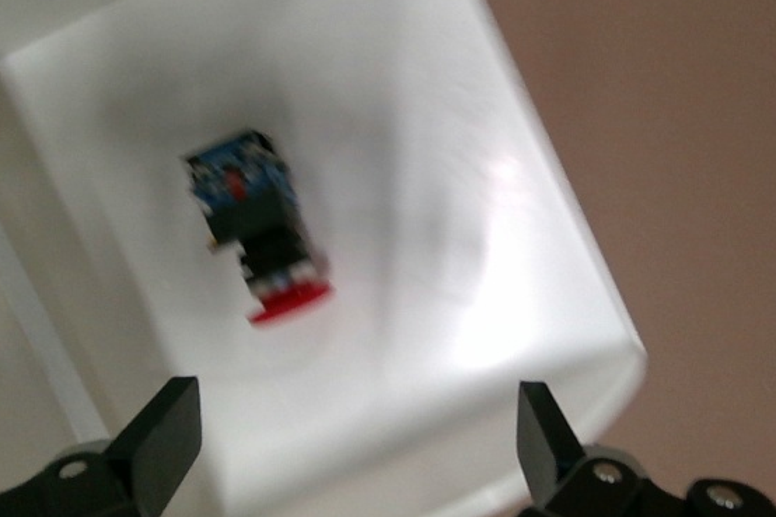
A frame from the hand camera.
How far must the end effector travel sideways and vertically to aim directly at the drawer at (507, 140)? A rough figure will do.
62 mm to the right; 75 mm up

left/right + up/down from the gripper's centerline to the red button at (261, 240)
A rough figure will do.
49 mm to the left; 32 mm up

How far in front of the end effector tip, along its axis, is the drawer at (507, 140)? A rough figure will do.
99 mm

